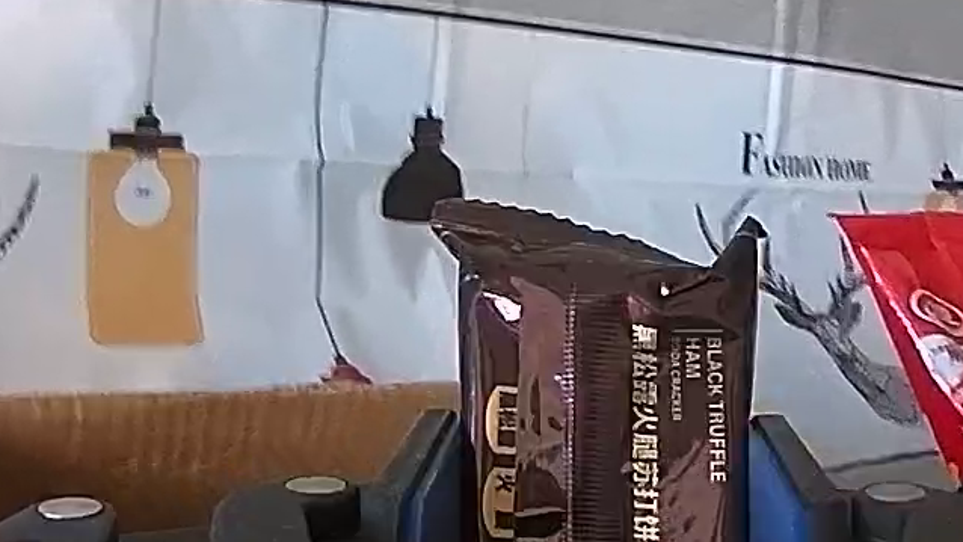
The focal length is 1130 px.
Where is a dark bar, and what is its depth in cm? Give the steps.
Location: (601, 489)
Edges: (470, 476), (743, 479)
Size in the image = sqrt((743 - 470)**2 + (479 - 476)**2) = 273 px
Real size ~ 3.3 cm
Depth = focal length * real size / size in the image = 1130 * 3.3 / 273 = 13.7 cm
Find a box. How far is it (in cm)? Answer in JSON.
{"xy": [163, 444], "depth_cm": 32.0}
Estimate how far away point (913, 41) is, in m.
0.88
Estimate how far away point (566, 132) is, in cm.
70.8
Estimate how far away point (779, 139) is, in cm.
79.7
